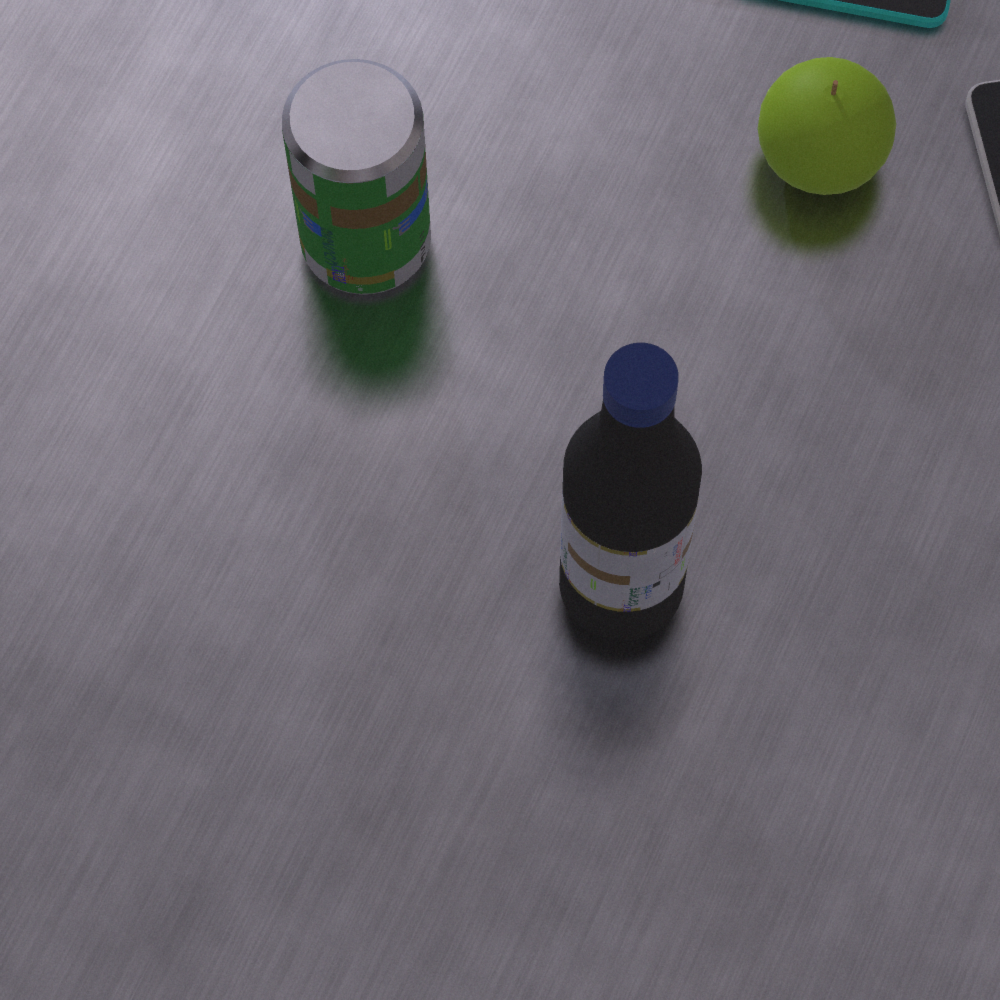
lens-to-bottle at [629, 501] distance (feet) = 4
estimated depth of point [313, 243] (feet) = 4
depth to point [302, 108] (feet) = 4
